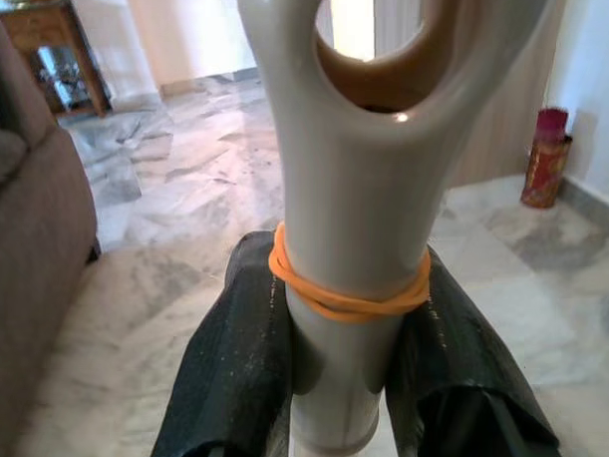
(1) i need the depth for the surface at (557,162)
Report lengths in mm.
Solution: 1191
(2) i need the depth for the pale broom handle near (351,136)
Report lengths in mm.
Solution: 53
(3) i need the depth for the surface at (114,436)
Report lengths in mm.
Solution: 864
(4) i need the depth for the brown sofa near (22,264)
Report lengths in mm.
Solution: 880
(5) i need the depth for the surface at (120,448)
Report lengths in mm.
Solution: 844
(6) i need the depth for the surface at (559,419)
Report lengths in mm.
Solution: 819
